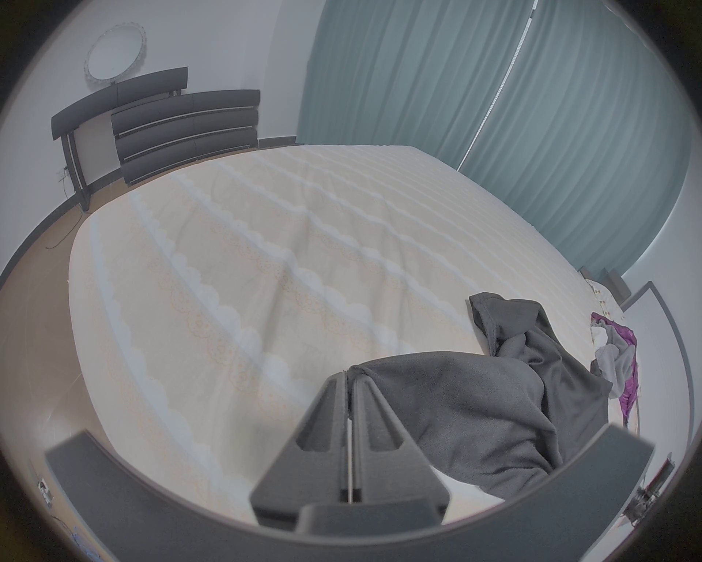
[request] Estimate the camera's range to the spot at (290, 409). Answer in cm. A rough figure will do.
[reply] 10
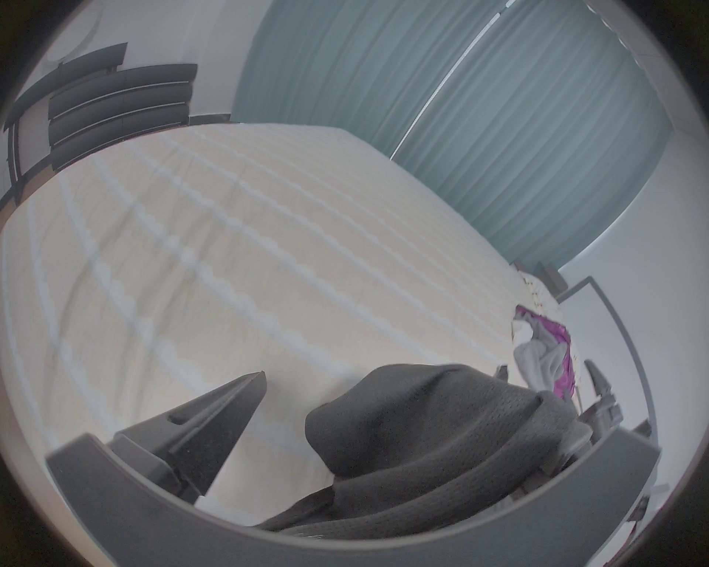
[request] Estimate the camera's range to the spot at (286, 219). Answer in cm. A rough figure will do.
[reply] 26
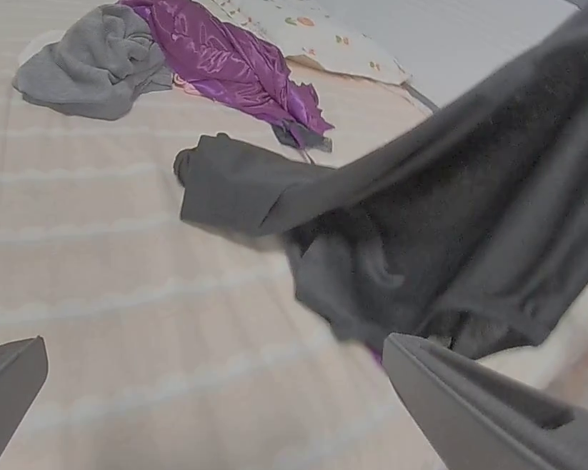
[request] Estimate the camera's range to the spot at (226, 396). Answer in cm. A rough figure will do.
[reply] 26
